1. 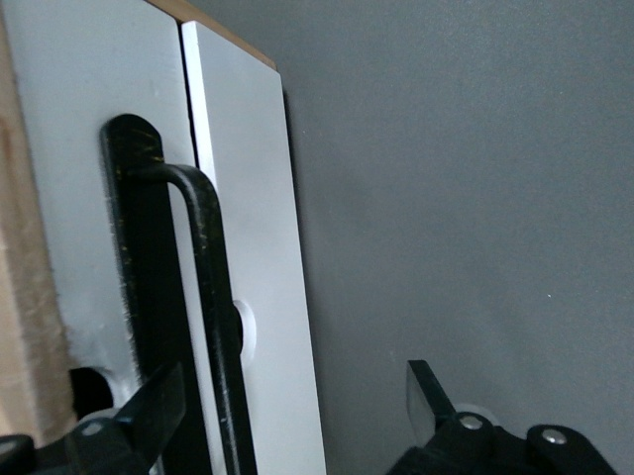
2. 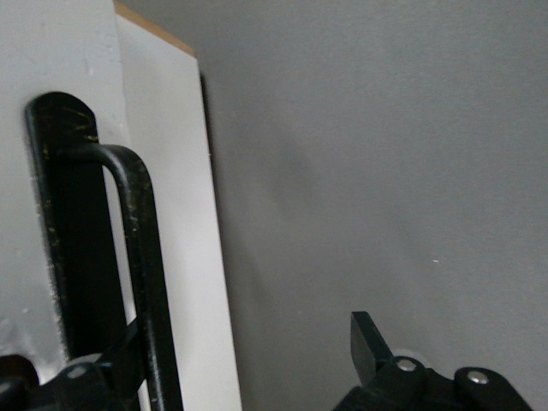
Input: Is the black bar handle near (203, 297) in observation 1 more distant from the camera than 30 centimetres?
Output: no
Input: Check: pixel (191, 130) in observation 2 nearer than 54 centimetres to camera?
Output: yes
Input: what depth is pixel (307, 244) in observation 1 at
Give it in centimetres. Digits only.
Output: 30.5
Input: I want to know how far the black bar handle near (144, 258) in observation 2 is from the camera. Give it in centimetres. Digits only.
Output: 11.3
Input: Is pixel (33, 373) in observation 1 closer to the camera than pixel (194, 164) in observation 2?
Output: yes
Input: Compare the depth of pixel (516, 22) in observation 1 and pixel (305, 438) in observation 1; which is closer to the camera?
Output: pixel (516, 22) in observation 1
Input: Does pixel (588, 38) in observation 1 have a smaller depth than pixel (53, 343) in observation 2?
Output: no
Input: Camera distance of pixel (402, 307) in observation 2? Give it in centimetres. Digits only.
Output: 26.1
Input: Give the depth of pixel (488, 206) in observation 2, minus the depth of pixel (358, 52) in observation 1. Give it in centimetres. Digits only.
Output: -3.9
